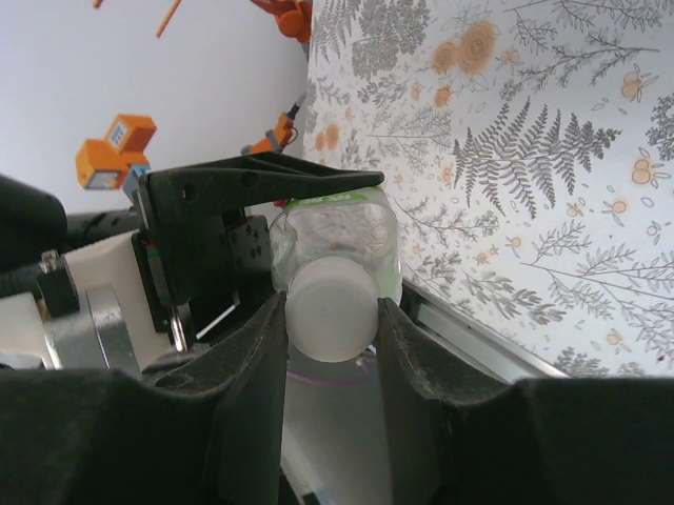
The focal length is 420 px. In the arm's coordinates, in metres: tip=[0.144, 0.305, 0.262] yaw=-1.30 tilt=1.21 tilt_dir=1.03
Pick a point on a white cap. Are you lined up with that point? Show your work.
White cap: pixel (332, 321)
Where the gripper would land if lowered vertically: (671, 259)
Offset right in the image ≈ 0.012 m (measured in the arm's xy plane; from this camera angle, the point appears left of the landing spot)
Offset up in the image ≈ -0.002 m
Image right, in the arm's axes = (cos(yaw), sin(yaw)) = (cos(-1.30), sin(-1.30)) = (0.267, -0.964)
Image up, in the arm's axes = (-sin(yaw), cos(yaw)) = (0.964, 0.267)
Move = offset right · image right + offset up · image up = 0.012 · (0.267, -0.964) + (-0.002) · (0.964, 0.267) = (0.001, -0.012) m
Target = tip + move = (0.144, 0.305) + (0.001, -0.012) = (0.145, 0.293) m
Length of the move = √(0.001² + (-0.012)²) = 0.012 m
Lined up (within 0.02 m)? 0.012 < 0.02, so yes
